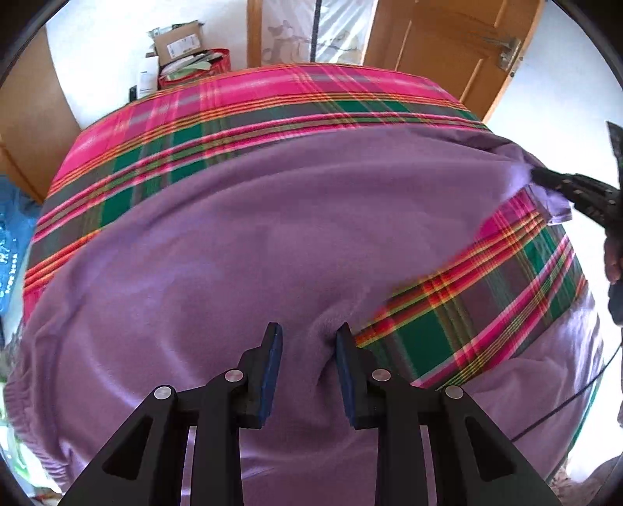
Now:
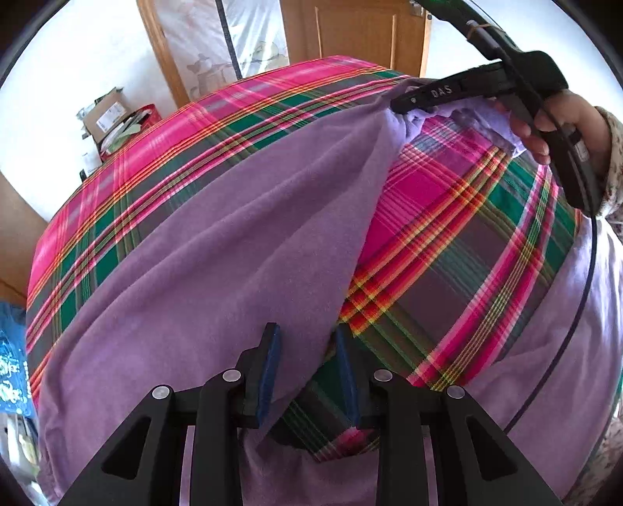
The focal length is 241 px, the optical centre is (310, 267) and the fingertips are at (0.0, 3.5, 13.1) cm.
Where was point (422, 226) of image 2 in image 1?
[481, 249]
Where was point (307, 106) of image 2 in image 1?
[405, 116]
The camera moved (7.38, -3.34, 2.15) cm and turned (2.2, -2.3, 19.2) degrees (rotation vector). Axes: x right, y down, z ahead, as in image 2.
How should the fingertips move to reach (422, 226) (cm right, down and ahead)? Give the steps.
Same point in image 1: (481, 249)
Lens distortion: too large to triangulate
Depth ~ 15.9 cm
Right of the camera ~ 8.1 cm
Down from the camera ~ -3.0 cm
From the fingertips = (right, down, depth) - fingertips = (8.1, -3.0, 15.9) - (0.0, 3.5, 13.1) = (8.1, -6.5, 2.8) cm
Is that point where the fingertips would close? no
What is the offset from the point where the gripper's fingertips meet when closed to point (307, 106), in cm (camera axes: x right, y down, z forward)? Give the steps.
Same point in image 1: (405, 116)
Lens distortion: too large to triangulate
Depth ~ 25.4 cm
Right of the camera ~ -0.5 cm
Down from the camera ~ -20.4 cm
From the fingertips = (right, down, depth) - fingertips = (-0.5, -20.4, 25.4) - (0.0, 3.5, 13.1) = (-0.5, -23.9, 12.3) cm
Is that point where the fingertips would close? no
